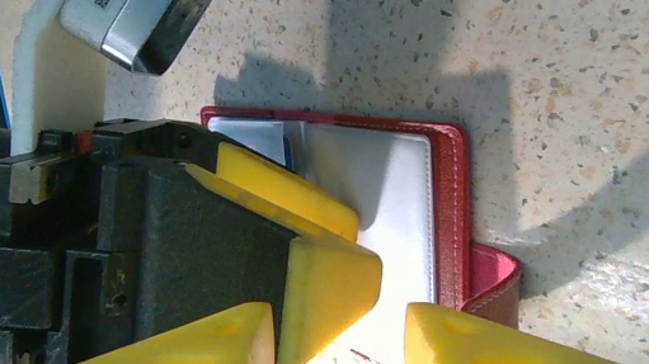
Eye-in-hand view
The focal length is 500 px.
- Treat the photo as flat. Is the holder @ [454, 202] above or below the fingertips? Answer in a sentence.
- In the photo, the holder @ [454, 202] is above the fingertips.
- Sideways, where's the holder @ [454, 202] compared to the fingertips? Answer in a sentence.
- Centering the tool tip on the holder @ [454, 202] calls for a sideways translation of 1.5 inches to the right.
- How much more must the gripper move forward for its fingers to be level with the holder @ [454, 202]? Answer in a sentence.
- Measured along the approach axis, the fingertips are short of the holder @ [454, 202] by 2.8 inches.
